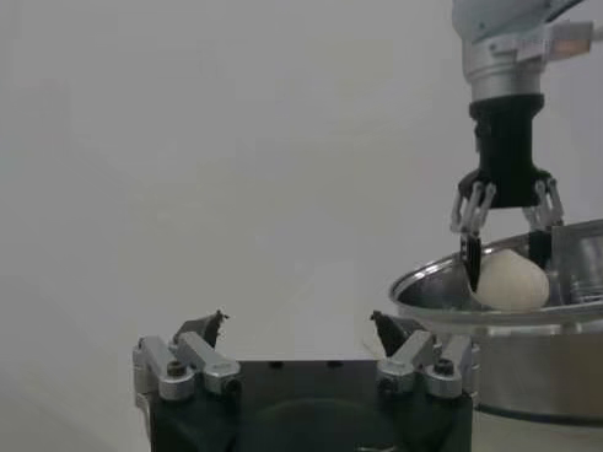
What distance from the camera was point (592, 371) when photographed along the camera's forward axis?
0.246 metres

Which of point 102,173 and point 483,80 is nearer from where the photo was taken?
point 483,80

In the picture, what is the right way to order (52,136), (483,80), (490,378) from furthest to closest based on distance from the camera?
1. (52,136)
2. (483,80)
3. (490,378)

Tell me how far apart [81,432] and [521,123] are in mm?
763

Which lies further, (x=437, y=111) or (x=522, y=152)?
(x=437, y=111)

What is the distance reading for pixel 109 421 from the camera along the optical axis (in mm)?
649

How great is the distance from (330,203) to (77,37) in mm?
477

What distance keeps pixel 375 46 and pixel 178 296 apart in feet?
1.698

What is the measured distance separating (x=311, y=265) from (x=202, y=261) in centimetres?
17.9

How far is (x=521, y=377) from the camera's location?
0.263m

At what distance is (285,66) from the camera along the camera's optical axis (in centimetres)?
64.7

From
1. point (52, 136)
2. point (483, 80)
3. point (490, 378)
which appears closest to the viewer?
point (490, 378)

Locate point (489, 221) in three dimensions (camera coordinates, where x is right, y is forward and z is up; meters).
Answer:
(0.316, 0.701, 0.007)

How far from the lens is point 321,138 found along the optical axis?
66.0cm

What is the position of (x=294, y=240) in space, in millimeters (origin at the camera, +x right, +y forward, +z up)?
(-13, 663, -23)

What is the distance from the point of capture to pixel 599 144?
72.2 cm

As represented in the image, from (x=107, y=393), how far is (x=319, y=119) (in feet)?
1.870

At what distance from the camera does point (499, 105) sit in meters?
0.372

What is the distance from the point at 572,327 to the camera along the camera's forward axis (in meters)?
0.247

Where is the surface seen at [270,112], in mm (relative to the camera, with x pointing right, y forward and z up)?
(-50, 648, 182)

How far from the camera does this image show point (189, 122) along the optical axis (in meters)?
0.634

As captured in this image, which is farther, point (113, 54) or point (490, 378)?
point (113, 54)

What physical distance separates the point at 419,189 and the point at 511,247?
22.9 centimetres
